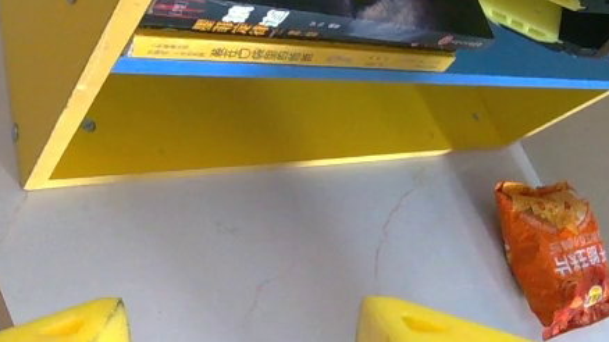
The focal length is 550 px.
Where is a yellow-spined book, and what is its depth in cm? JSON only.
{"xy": [155, 45], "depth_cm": 22.3}
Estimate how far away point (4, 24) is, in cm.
35.6
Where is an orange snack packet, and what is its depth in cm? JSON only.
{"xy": [556, 255], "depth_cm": 48.6}
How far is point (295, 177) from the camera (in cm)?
43.4
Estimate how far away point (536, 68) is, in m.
0.41
